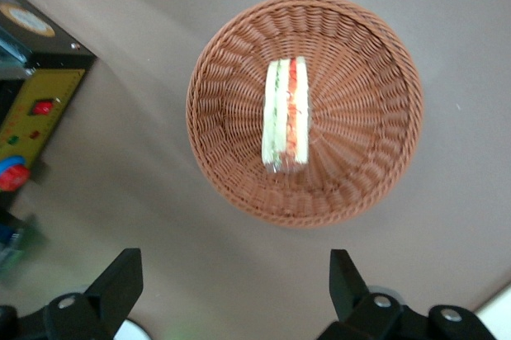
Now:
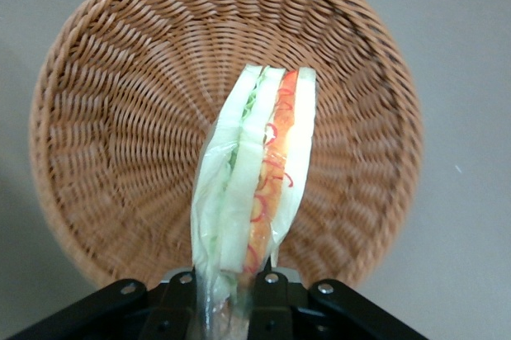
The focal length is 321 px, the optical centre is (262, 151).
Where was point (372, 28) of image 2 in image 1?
[382, 30]
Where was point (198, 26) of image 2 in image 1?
[269, 43]
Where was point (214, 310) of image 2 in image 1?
moved
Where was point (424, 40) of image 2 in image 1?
[423, 22]
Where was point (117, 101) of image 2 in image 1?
[226, 98]
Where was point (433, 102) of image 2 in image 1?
[434, 64]
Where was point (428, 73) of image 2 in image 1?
[428, 45]
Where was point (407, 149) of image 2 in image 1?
[412, 102]
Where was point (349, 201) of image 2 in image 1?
[382, 139]
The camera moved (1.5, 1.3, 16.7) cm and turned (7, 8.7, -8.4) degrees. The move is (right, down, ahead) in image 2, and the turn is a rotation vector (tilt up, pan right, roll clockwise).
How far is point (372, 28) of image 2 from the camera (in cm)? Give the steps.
Match in image 1: (382, 30)
Lens distortion: small
Corrected for the turn = (382, 30) rotated by (-7, -8.7, 8.4) degrees = (338, 91)
Disparity in y = 91 - 28 = 63 px
Pixels from centre = 91 - 151 = -60 px
Depth = (focal length * move down - pixels from centre * move ahead) / disparity = (321 * 1.3 - (-60) * 16.7) / 63 = (417.3 - (-1002)) / 63 = 1419.3 / 63 = 22.5 cm
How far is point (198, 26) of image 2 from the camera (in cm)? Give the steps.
Match in image 1: (269, 43)
Lens distortion: small
Corrected for the turn = (269, 43) rotated by (-7, -8.7, 8.4) degrees = (233, 83)
Disparity in y = 83 - 26 = 57 px
Pixels from centre = 83 - 151 = -68 px
Depth = (focal length * move down - pixels from centre * move ahead) / disparity = (321 * 1.3 - (-68) * 16.7) / 57 = (417.3 - (-1135.6)) / 57 = 1552.9 / 57 = 27.2 cm
